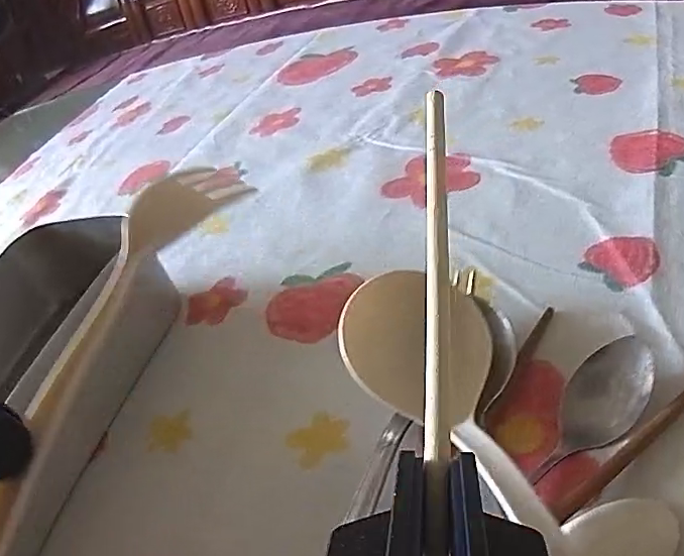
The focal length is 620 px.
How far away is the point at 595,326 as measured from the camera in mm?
228

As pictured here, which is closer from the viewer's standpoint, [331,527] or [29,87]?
[331,527]

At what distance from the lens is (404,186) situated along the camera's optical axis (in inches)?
13.76

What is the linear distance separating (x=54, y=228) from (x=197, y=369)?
0.145m

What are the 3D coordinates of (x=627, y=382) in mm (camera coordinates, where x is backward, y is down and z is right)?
(-192, 35, 95)

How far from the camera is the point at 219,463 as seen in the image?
23.8 centimetres

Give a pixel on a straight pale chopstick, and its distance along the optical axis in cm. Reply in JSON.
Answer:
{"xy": [435, 347], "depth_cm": 13.5}

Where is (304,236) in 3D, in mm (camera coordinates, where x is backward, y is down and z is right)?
(-342, -23, -21)

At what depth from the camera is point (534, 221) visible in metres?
0.290

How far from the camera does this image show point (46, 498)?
0.776ft

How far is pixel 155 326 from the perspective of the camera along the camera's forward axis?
307 millimetres

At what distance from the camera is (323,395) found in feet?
0.814

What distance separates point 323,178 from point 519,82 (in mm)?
158

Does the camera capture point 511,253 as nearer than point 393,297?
No

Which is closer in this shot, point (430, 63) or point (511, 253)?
point (511, 253)

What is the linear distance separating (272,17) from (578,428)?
4.189ft

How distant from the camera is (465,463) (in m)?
0.110

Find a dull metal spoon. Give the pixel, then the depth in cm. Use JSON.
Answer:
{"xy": [601, 393], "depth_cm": 19.4}

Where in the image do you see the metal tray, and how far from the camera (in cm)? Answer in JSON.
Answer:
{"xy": [90, 401], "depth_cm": 26.5}

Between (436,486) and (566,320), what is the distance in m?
0.142
